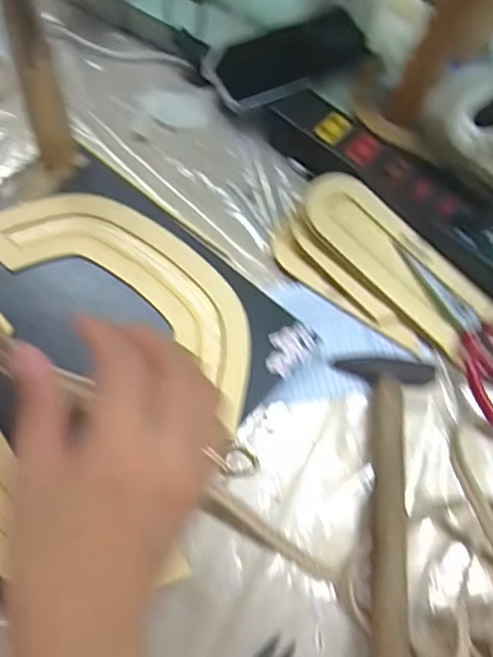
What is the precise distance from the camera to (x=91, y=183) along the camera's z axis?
0.450 m

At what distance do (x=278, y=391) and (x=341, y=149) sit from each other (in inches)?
9.22

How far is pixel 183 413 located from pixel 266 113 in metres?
0.392

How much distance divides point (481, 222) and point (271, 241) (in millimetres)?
173

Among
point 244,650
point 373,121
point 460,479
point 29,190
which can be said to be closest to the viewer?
point 244,650

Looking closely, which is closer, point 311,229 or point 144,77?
point 311,229

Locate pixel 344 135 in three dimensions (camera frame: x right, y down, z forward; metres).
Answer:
(0.087, -0.178, 0.498)

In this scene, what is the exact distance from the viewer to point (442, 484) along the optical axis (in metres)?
0.414

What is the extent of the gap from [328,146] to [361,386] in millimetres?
221

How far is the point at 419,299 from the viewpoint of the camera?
0.462m

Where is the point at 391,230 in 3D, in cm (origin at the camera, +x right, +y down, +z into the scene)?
(12.3, -8.4, 47.0)

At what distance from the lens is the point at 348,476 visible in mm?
405

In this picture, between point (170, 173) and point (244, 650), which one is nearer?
point (244, 650)

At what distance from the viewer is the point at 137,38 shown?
55.5 centimetres

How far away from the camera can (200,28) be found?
1.816ft

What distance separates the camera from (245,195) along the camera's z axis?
0.499 metres

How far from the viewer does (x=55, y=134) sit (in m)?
0.435

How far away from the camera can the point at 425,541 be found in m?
0.397

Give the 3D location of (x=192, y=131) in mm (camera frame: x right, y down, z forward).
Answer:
(-56, -198, 522)

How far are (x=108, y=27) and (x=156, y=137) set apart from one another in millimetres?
150

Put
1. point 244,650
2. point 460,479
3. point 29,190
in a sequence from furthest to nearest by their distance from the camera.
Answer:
point 29,190 > point 460,479 > point 244,650

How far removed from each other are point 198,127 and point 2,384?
31.7 centimetres
